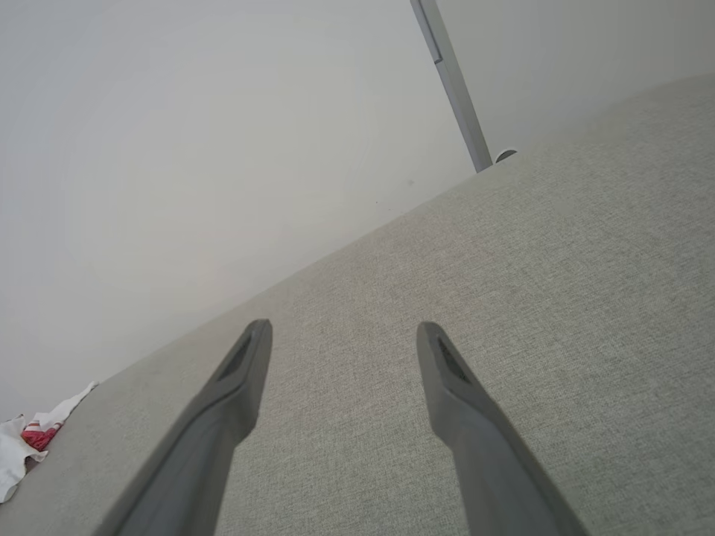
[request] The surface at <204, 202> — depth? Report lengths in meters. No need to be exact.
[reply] Maybe 0.60 m.
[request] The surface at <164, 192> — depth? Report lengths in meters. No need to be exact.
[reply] Maybe 0.58 m.
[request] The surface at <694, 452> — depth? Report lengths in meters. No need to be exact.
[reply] Maybe 0.14 m.
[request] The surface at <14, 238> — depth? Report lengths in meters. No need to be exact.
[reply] Maybe 0.59 m.
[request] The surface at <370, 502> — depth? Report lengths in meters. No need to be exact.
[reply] Maybe 0.18 m.
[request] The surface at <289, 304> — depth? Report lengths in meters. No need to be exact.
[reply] Maybe 0.37 m.
